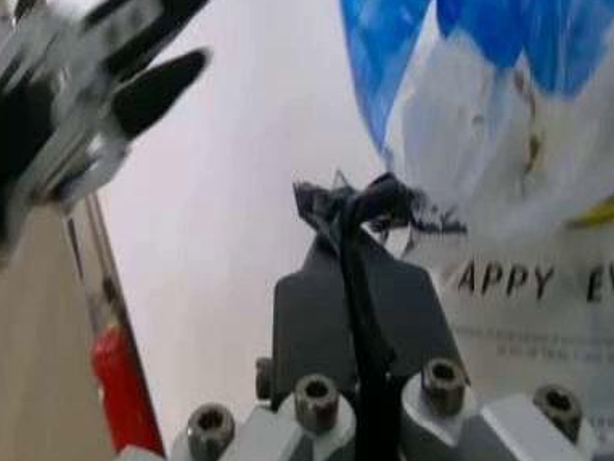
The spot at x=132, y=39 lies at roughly 197 millimeters from the camera.
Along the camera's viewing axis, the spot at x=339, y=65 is 540 millimeters out.
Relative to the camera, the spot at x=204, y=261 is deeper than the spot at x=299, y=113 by 162 millimeters.
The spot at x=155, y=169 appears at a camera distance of 798 millimeters.
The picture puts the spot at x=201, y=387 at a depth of 807 millimeters.
